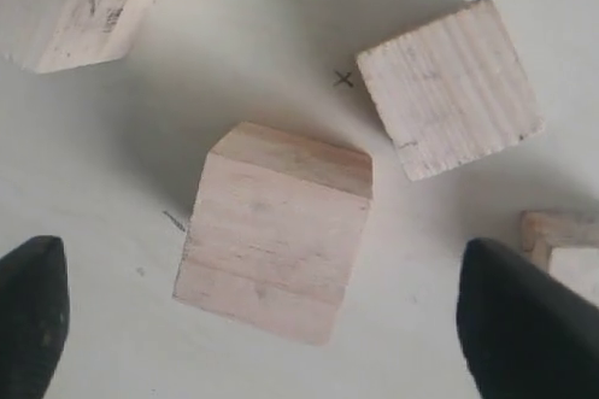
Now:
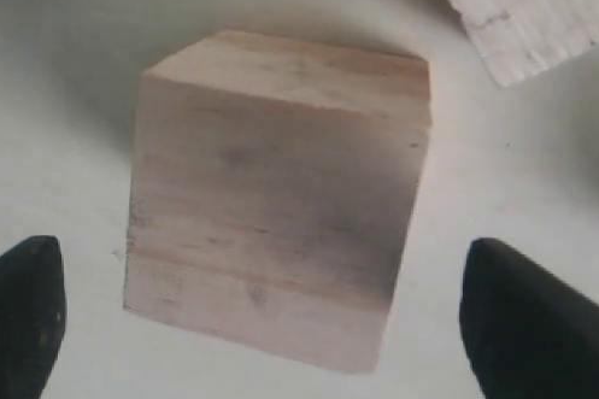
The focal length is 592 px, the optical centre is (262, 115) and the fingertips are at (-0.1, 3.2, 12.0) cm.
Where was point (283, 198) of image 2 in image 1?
[284, 233]
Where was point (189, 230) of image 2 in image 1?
[224, 249]
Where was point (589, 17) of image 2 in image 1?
[458, 149]
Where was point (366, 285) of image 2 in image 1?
[328, 289]
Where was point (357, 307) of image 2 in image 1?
[321, 302]
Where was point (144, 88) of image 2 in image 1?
[208, 160]
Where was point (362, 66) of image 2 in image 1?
[332, 158]
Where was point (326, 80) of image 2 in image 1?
[313, 165]
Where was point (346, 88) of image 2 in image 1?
[325, 172]
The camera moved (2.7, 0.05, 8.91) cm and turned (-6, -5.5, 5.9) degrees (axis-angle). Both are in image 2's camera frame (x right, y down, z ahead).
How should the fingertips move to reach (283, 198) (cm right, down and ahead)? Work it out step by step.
In image 1: (284, 233)
Lens distortion: small
Corrected for the turn = (284, 233) rotated by (6, 5.5, -5.9) degrees = (349, 165)
Parallax in x = 349 - 283 = 66 px
Pixels from centre = 349 - 262 = 87 px
Depth = (focal length × move right - pixels from centre × move ahead) / parallax = (592 × 2.7 - 87 × 8.91) / 66 = (1598.4 - 775.17) / 66 = 823.23 / 66 = 12.5 cm
Right of the camera = (x - centre x) × depth / focal length = (283 - 262) × 12.5 / 592 = 0.4 cm
Down from the camera = (y - centre y) × depth / focal length = (198 - 115) × 12.5 / 592 = 1.8 cm
Offset = (right, down, depth) - fingertips = (0.4, 1.8, 12.5) - (-0.1, 3.2, 12.0) = (0.5, -1.4, 0.5) cm
Between the fingers? maybe
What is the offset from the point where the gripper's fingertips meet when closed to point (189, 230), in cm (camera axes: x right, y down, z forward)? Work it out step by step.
In image 1: (224, 249)
Lens distortion: small
Corrected for the turn = (224, 249) rotated by (6, 5.5, -5.9) degrees = (292, 185)
Parallax in x = 292 - 189 = 103 px
Pixels from centre = 292 - 262 = 30 px
Depth = (focal length × move right - pixels from centre × move ahead) / parallax = (592 × 2.7 - 30 × 8.91) / 103 = (1598.4 - 267.3) / 103 = 1331.1 / 103 = 12.9 cm
Right of the camera = (x - centre x) × depth / focal length = (189 - 262) × 12.9 / 592 = -1.6 cm
Down from the camera = (y - centre y) × depth / focal length = (230 - 115) × 12.9 / 592 = 2.5 cm
Offset = (right, down, depth) - fingertips = (-1.6, 2.5, 12.9) - (-0.1, 3.2, 12.0) = (-1.5, -0.7, 0.9) cm
Between the fingers? maybe
